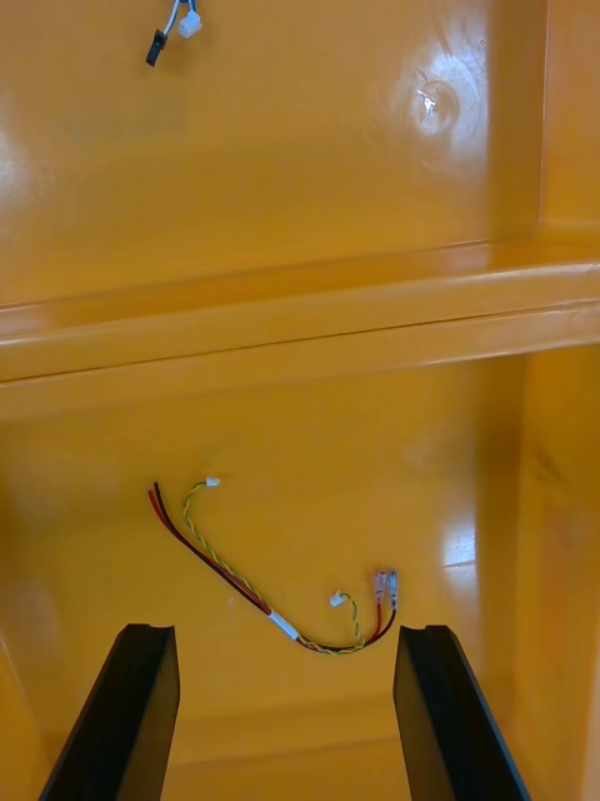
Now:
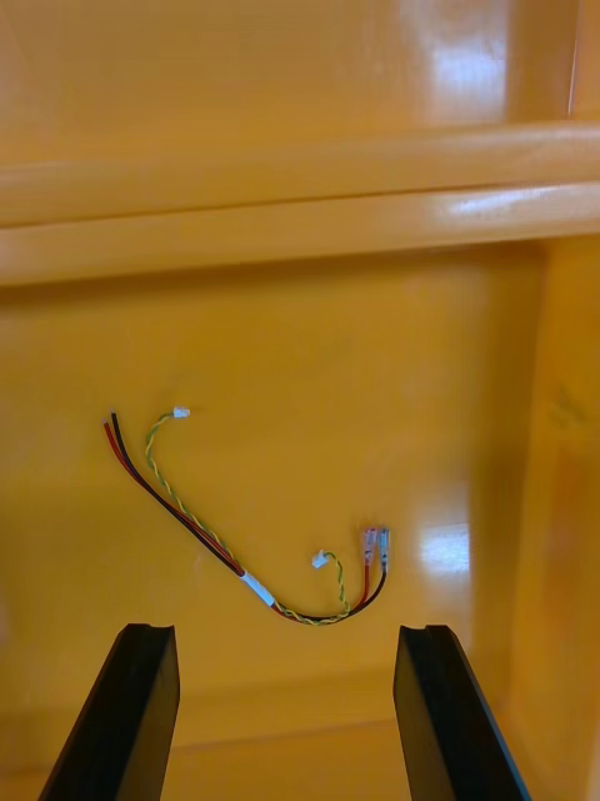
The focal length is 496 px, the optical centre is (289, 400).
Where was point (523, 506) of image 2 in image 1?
[518, 548]
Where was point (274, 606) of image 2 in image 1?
[298, 639]
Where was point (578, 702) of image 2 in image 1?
[570, 726]
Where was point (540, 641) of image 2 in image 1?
[538, 668]
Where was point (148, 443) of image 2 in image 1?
[185, 506]
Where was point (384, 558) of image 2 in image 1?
[393, 597]
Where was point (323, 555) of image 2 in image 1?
[339, 595]
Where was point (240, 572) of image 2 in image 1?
[267, 611]
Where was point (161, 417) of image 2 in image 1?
[196, 485]
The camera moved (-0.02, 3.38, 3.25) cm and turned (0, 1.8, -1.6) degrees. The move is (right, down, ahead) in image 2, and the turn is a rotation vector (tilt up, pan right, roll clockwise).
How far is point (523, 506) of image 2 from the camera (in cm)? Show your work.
In image 1: (518, 548)
Lens distortion: small
Corrected for the turn = (518, 548) rotated by (0, -1.8, 1.6) degrees = (495, 552)
Shift in y = 552 - 506 = 46 px
Pixels from centre = 552 - 400 = 152 px
Depth = (focal length * move down - pixels from centre * move ahead) / shift = (496 * 3.38 - 152 * 3.25) / 46 = (1676.48 - 494) / 46 = 1182.48 / 46 = 25.7 cm
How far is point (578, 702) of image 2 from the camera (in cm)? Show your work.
In image 1: (570, 726)
Lens distortion: small
Corrected for the turn = (570, 726) rotated by (0, -1.8, 1.6) degrees = (541, 728)
Shift in x = 541 - 578 = -37 px
Pixels from centre = 541 - 289 = 252 px
Depth = (focal length * move right - pixels from centre * move ahead) / shift = (496 * (-0.02) - 252 * 3.25) / (-37) = (-9.92 - 819) / (-37) = -828.92 / (-37) = 22.4 cm
